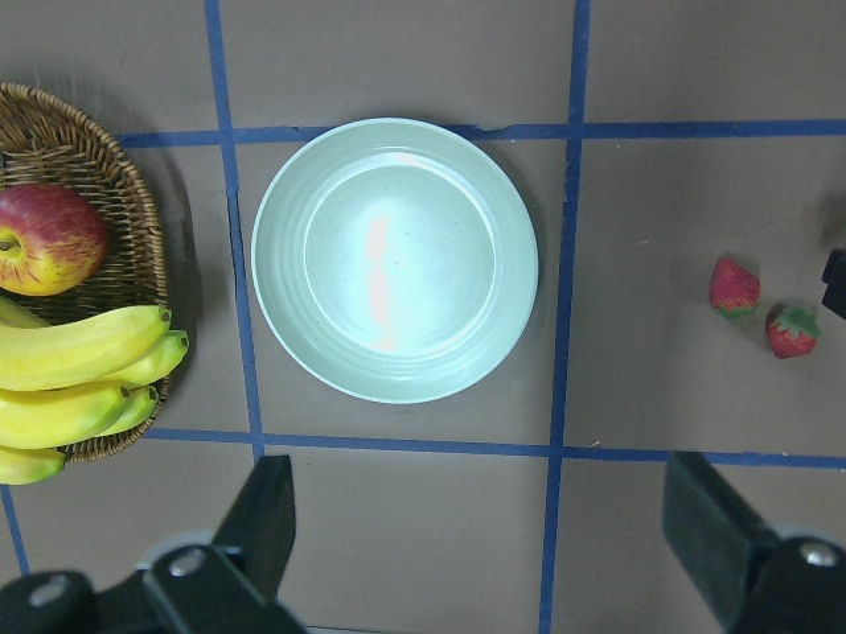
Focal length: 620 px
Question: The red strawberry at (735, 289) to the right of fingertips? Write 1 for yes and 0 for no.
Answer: 1

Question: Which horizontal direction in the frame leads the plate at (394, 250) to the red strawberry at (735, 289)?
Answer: Right

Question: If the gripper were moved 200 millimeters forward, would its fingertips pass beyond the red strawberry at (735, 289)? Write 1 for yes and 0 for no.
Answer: 0

